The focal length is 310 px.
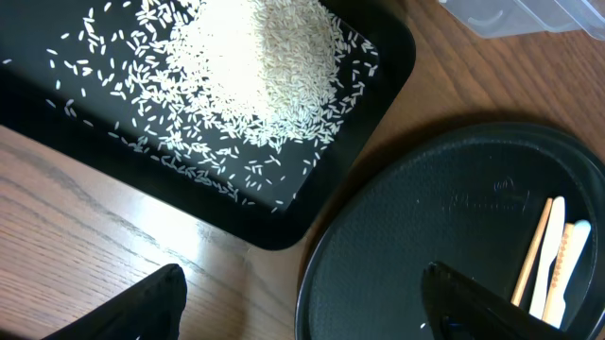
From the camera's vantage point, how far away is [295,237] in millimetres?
235

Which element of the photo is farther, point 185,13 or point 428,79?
point 428,79

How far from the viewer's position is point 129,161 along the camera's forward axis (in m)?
0.23

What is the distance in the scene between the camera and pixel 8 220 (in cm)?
23.2

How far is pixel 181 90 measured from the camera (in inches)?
8.92

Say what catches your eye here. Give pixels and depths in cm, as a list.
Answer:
- rice (255, 57): 22.9 cm
- black rectangular tray (57, 113): 21.6 cm

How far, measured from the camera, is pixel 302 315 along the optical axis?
0.954 ft

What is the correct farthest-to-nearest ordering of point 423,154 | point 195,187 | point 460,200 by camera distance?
point 460,200 > point 423,154 > point 195,187

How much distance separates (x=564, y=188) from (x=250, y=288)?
328 millimetres

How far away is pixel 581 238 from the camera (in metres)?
0.32

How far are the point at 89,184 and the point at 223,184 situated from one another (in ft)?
0.33

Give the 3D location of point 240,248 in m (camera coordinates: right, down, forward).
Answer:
(-0.057, 0.069, 0.271)

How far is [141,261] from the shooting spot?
25.9cm

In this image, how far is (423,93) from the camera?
0.26m

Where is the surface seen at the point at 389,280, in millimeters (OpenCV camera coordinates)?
(84, 108, 302)

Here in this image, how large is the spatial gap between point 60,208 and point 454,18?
34.9cm

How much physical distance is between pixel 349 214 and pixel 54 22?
25.8cm

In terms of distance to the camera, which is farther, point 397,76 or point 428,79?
point 428,79
